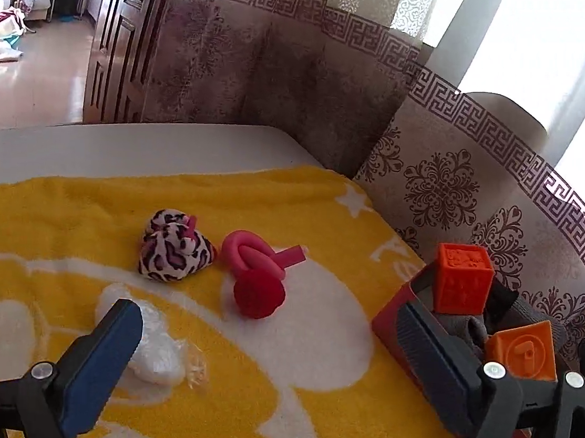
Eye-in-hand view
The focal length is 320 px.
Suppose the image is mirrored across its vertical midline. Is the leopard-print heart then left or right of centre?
right
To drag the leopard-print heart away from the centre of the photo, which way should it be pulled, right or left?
left
